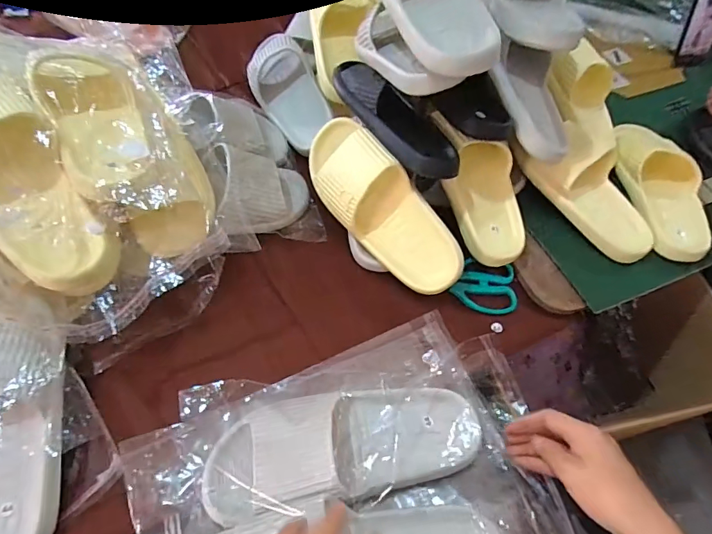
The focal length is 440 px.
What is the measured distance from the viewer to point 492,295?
59.9 cm

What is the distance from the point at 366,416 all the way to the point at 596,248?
0.40 m

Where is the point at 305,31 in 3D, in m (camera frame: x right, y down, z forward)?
(-0.089, -0.413, 0.771)

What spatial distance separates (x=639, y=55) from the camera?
936 millimetres

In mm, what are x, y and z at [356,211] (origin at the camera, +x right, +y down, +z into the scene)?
(0, -69, 550)

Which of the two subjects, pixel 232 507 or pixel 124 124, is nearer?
pixel 232 507

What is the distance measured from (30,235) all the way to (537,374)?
0.90 metres

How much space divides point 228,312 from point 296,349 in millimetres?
99

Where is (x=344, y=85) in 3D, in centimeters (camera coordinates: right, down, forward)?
(-1.7, -24.9, 60.5)

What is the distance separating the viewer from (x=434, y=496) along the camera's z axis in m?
0.45

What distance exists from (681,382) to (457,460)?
20.76 inches

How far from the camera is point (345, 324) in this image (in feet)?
1.96

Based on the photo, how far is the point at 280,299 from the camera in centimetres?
57.7

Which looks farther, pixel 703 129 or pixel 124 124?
pixel 703 129

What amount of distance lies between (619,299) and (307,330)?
437mm

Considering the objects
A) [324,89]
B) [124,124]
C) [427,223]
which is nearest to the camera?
[124,124]

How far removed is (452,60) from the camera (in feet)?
1.54

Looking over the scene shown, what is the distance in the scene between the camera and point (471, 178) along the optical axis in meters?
0.61

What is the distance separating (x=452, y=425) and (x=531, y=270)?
0.25 meters

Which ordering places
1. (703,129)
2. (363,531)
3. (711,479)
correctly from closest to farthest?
(363,531) → (703,129) → (711,479)

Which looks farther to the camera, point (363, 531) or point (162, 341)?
point (162, 341)

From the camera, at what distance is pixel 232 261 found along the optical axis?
55.5cm

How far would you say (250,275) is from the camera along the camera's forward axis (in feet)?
1.86
